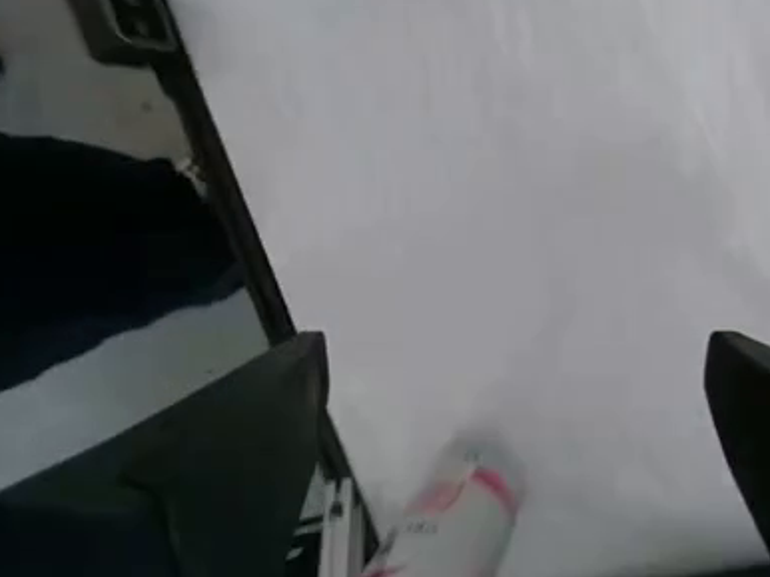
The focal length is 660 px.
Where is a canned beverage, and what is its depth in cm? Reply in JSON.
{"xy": [429, 574], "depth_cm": 28.2}
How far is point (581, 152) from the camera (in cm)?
36.2
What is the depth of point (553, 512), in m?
0.40
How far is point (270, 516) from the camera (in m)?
0.08
